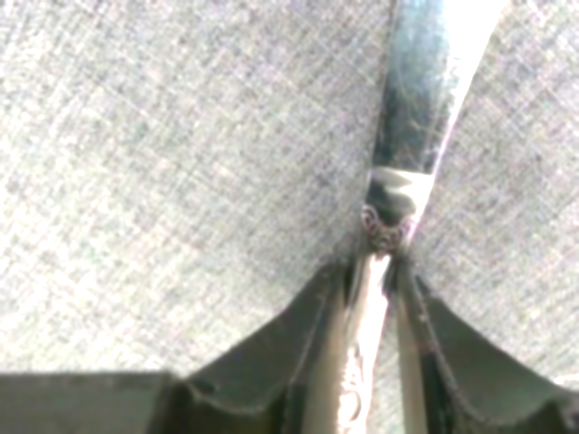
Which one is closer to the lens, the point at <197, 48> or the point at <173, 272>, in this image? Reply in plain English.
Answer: The point at <197, 48> is closest.
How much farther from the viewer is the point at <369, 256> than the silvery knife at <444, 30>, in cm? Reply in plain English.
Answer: It's 2.7 cm farther away.
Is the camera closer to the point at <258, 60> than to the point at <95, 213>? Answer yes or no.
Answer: Yes
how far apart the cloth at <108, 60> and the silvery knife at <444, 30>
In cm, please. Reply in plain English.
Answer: It's about 6.9 cm.
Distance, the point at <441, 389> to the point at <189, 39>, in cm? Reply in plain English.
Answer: Around 8.7 cm.
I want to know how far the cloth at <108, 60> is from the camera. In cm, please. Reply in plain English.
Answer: Approximately 12.7 cm.
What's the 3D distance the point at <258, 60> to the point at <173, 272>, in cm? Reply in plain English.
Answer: Estimated: 5.9 cm.
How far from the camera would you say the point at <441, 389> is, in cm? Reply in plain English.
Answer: The camera is 7.4 cm from the point at <441, 389>.
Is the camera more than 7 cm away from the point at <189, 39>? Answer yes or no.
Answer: Yes
